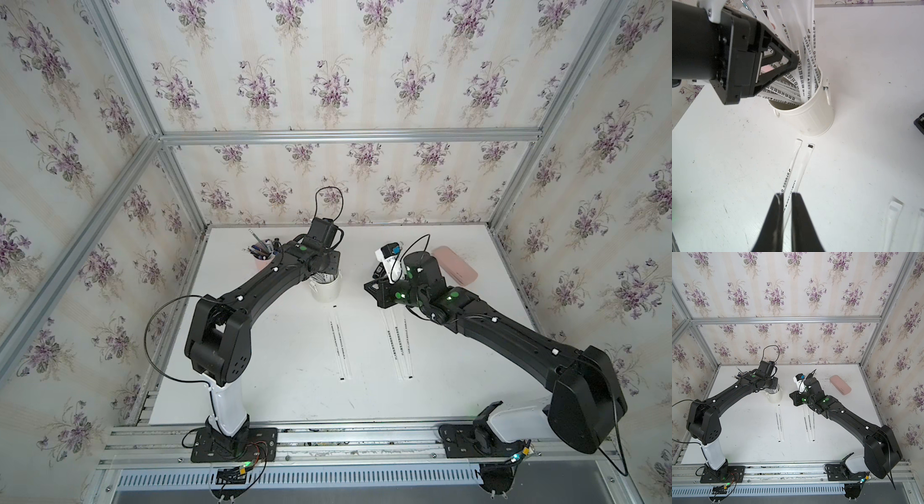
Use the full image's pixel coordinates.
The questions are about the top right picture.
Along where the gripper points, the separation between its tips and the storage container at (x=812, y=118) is 6.4 inches.
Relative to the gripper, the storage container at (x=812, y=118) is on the right.
